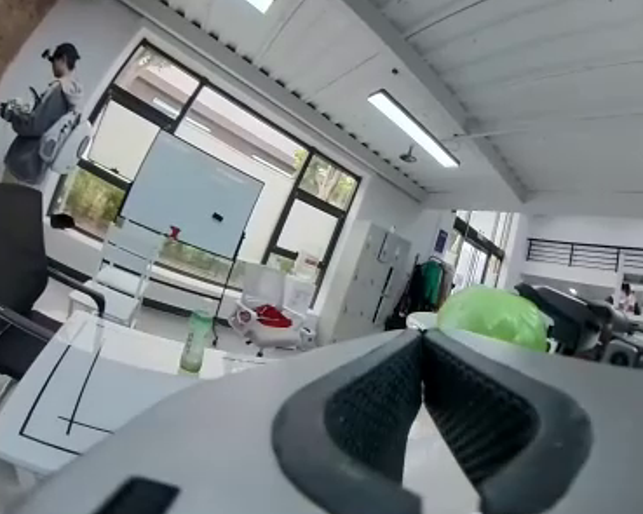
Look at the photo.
(1) does point [431, 178] sit closer to the lens than point [342, 105] does
Write 1 for yes and 0 for no.
Solution: 0
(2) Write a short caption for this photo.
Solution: A robot gripper's view of a bright workshop with a whiteboard by the windows.
(3) In this picture, how far from the camera is the spot near [488, 316]? Reply in plain English.
Solution: The spot near [488, 316] lies at roughly 18 centimeters from the camera.
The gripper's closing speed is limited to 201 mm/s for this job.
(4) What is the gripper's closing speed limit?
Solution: 201 mm/s
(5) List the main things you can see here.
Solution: Gripper fingers, bright green round object, bottle, whiteboard, chairs, table, lockers, windows, person in a cap
(6) Tell me the distance from the viewpoint to point [589, 60]. Reply in plain English.
Solution: In camera coordinates, point [589, 60] has a depth of 76 centimeters.
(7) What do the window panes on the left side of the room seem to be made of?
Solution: Clear glass
